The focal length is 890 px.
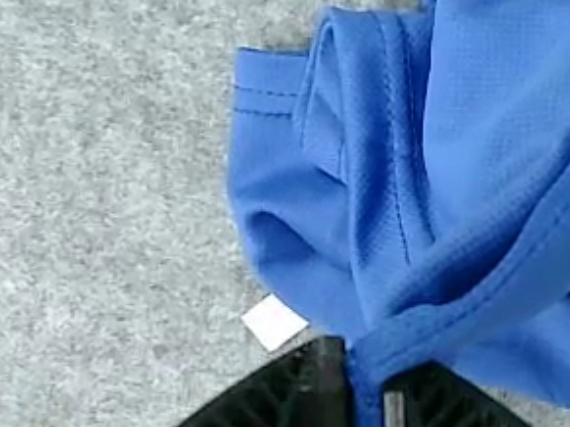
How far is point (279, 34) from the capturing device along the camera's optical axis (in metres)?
0.254

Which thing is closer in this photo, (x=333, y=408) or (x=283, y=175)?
(x=333, y=408)

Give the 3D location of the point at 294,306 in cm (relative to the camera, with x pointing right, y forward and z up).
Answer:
(0.3, 24.5, -2.6)

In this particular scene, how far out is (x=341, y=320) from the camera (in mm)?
235

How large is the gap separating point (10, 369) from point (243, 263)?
0.262ft

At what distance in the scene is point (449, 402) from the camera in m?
0.114

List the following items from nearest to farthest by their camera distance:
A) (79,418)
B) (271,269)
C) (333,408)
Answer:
(333,408)
(271,269)
(79,418)

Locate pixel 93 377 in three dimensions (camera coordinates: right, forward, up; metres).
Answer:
(-0.058, 0.280, -0.050)

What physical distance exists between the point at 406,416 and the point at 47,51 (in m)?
0.186

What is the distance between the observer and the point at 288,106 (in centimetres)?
23.9

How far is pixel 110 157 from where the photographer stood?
268 mm

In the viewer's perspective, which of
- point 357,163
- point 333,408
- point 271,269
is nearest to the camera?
point 333,408

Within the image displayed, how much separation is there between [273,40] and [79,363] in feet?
0.374

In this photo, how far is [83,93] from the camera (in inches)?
10.49

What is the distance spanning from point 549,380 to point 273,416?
0.136m

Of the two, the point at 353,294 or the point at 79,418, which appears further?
the point at 79,418

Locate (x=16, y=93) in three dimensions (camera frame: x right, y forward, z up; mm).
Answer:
(-77, 270, 35)

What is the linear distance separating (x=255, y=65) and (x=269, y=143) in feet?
0.075

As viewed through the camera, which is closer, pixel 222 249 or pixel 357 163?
pixel 357 163

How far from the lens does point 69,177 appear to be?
271 millimetres

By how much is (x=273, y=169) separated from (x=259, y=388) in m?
0.125

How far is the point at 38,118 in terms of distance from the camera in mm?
270

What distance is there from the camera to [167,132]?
264 mm
